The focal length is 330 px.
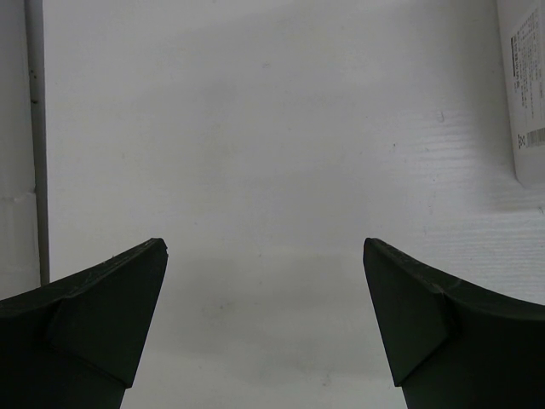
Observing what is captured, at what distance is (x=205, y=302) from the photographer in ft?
0.901

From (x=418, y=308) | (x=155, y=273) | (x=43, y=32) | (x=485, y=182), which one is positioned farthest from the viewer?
(x=43, y=32)

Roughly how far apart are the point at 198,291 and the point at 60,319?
0.202 metres

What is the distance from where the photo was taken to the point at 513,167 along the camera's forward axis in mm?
202

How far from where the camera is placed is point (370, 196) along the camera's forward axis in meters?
0.231

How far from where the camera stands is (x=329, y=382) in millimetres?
239

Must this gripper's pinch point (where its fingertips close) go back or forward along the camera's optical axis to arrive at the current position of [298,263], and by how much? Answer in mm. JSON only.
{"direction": "forward", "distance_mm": 98}

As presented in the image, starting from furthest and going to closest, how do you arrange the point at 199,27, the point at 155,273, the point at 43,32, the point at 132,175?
the point at 43,32 > the point at 132,175 > the point at 199,27 > the point at 155,273

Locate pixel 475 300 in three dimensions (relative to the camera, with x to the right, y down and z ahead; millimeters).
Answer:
(47, 21, 77)

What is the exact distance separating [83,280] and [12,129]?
42.7 cm

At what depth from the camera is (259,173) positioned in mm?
260

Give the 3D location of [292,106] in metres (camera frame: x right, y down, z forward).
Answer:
(0.013, -0.077, 0.251)

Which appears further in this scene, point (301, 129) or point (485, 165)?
point (301, 129)

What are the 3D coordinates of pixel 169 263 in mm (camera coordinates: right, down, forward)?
(-92, 47, 288)

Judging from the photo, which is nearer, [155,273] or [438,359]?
[438,359]

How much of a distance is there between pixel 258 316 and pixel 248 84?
0.598ft

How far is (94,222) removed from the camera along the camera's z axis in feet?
1.044

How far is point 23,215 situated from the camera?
410 mm

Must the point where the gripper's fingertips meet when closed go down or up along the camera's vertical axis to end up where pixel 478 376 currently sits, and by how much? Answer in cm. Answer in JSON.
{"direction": "down", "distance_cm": 1.8}

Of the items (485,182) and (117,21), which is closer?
(485,182)

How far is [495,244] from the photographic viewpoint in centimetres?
20.4

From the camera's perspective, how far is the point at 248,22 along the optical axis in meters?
0.264

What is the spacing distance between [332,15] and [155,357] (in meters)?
0.313

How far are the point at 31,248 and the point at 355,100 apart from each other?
42.5cm

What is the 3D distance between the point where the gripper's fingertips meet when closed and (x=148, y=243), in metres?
0.048

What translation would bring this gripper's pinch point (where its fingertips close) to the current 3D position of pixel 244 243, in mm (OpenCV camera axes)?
(-18, 11, 114)
